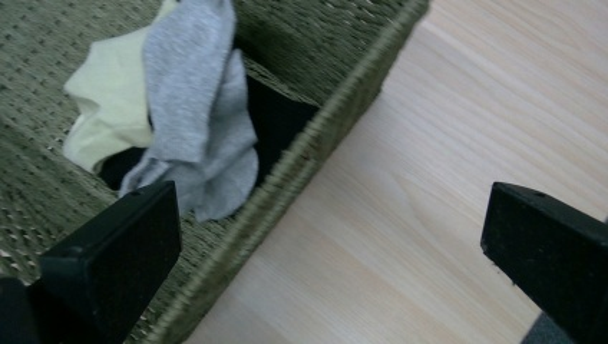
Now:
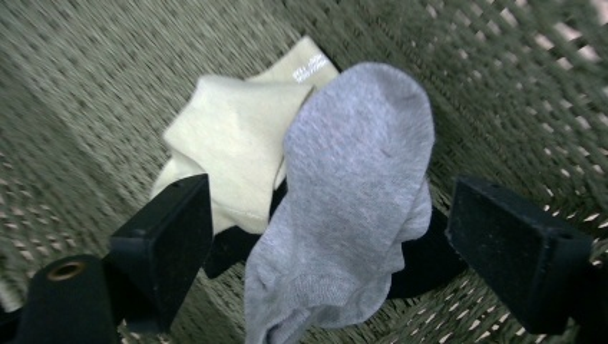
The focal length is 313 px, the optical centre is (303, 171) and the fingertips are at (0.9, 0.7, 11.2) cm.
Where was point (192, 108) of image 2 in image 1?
[87, 64]
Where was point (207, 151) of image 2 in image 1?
[97, 89]
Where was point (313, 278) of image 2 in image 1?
[165, 139]
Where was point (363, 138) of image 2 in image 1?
[200, 42]
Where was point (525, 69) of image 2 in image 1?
out of view
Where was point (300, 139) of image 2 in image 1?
[149, 48]
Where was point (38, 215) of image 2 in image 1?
out of view
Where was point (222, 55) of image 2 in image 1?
[113, 28]
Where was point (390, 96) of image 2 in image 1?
[215, 9]
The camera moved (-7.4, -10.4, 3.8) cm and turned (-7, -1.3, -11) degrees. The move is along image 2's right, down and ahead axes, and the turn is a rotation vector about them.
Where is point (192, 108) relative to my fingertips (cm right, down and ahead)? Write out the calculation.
Same point in image 1: (87, 64)
Lens distortion: small
With the camera's turn undone = (87, 64) rotated by (7, 1.3, 11) degrees = (114, -20)
Shift in y = -20 - 108 = -128 px
Pixels from centre = -20 - 171 = -191 px
Depth = (focal length · move down - pixels from centre · move ahead) / shift = (313 · (-10.4) - (-191) · 3.8) / (-128) = (-3255.2 - (-725.8)) / (-128) = -2529.4 / (-128) = 19.8 cm
Right of the camera = (x - centre x) · depth / focal length = (192 - 303) · 19.8 / 313 = -7.0 cm
Down from the camera = (y - centre y) · depth / focal length = (108 - 171) · 19.8 / 313 = -4.0 cm
From the fingertips = (right, down, depth) - fingertips = (-7.0, -4.0, 19.8) - (0.9, 0.7, 11.2) = (-7.9, -4.7, 8.6) cm
Would closing now pinch that exact spot? no
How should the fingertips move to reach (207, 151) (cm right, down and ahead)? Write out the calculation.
Same point in image 1: (97, 89)
Lens distortion: small
With the camera's turn undone = (97, 89) rotated by (7, 1.3, 11) degrees = (121, 9)
Shift in y = 9 - 151 = -142 px
Pixels from centre = 9 - 171 = -162 px
Depth = (focal length · move down - pixels from centre · move ahead) / shift = (313 · (-10.4) - (-162) · 3.8) / (-142) = (-3255.2 - (-615.6)) / (-142) = -2639.6 / (-142) = 18.6 cm
Right of the camera = (x - centre x) · depth / focal length = (207 - 303) · 18.6 / 313 = -5.7 cm
Down from the camera = (y - centre y) · depth / focal length = (151 - 171) · 18.6 / 313 = -1.2 cm
From the fingertips = (right, down, depth) - fingertips = (-5.7, -1.2, 18.6) - (0.9, 0.7, 11.2) = (-6.6, -1.9, 7.4) cm
Would closing now pinch that exact spot? no
